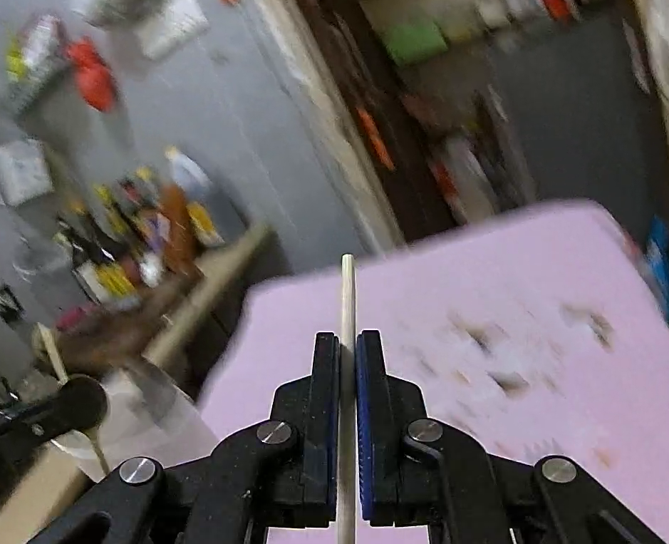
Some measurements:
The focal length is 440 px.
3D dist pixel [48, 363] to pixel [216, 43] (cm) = 75.8
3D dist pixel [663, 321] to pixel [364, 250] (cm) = 73.3
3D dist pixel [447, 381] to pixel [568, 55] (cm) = 101.7
